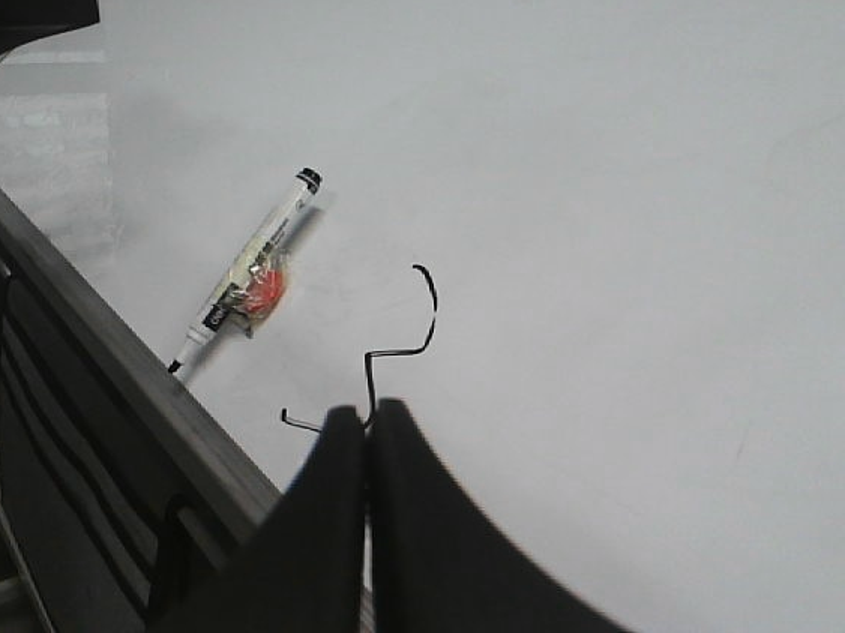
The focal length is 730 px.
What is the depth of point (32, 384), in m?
0.693
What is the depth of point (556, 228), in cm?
35.8
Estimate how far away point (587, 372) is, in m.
0.308
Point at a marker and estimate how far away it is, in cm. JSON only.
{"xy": [279, 221], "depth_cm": 41.7}
